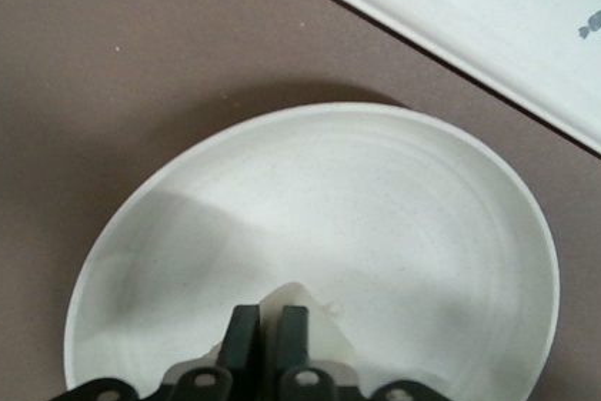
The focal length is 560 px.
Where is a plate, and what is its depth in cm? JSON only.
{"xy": [380, 209], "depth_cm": 20.5}
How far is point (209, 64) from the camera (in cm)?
19.9
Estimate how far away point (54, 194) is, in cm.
20.1
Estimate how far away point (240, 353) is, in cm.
13.3
